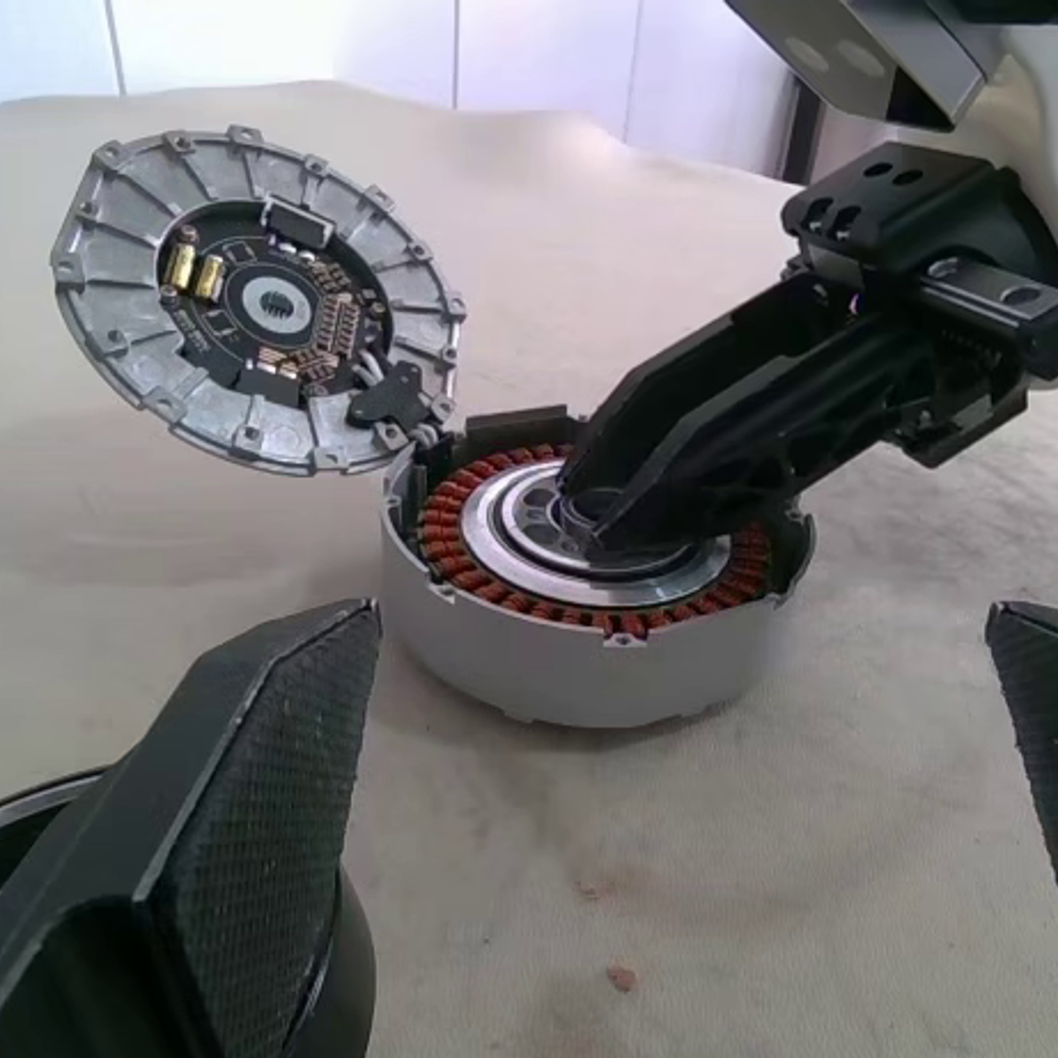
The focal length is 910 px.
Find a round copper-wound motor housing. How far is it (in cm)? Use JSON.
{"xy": [556, 636], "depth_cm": 15.4}
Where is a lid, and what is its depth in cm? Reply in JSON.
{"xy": [251, 292], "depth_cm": 17.4}
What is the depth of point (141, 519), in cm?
21.2
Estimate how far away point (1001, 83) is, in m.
0.149
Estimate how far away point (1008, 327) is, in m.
0.139
